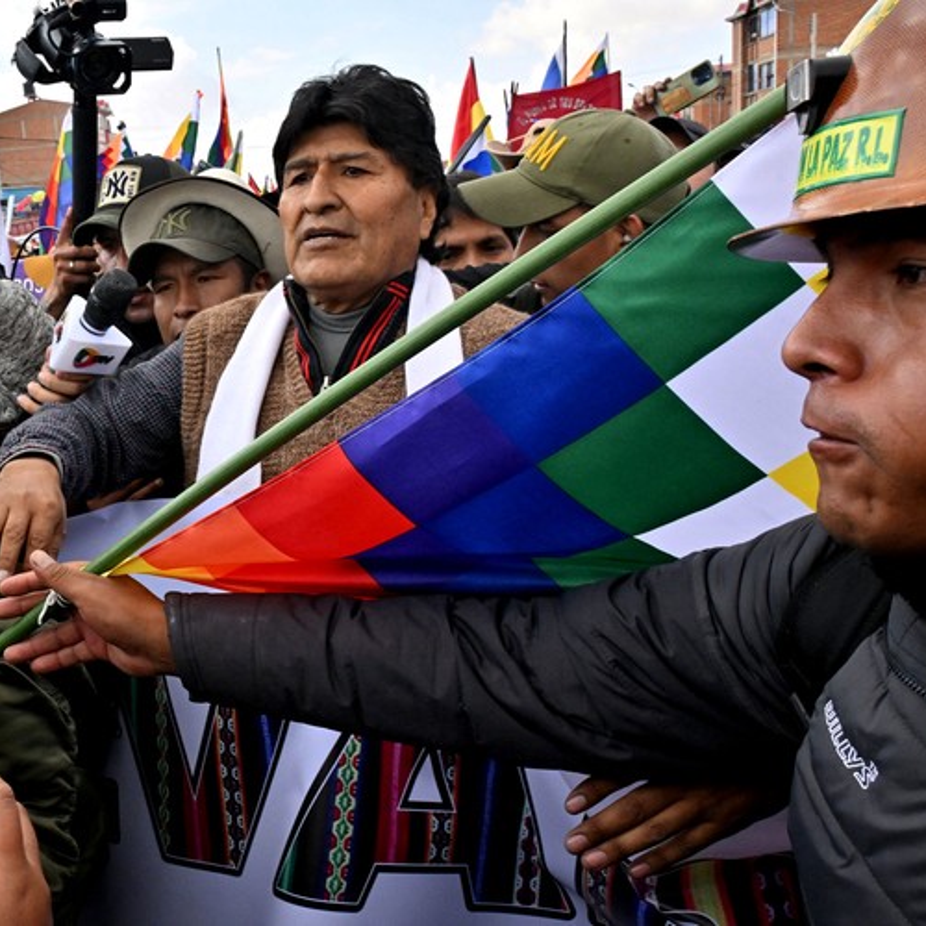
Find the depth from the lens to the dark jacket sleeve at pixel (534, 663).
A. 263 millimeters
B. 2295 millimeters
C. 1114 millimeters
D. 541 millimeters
C. 1114 millimeters
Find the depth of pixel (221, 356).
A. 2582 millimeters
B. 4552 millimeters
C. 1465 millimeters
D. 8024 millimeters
C. 1465 millimeters
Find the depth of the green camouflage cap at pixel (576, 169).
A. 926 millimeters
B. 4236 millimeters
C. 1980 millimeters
C. 1980 millimeters
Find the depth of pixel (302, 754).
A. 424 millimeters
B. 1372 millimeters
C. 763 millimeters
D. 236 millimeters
B. 1372 millimeters
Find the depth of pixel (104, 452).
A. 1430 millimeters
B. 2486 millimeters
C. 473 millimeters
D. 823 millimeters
A. 1430 millimeters
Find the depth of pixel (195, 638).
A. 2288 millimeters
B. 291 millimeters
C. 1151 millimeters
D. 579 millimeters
C. 1151 millimeters
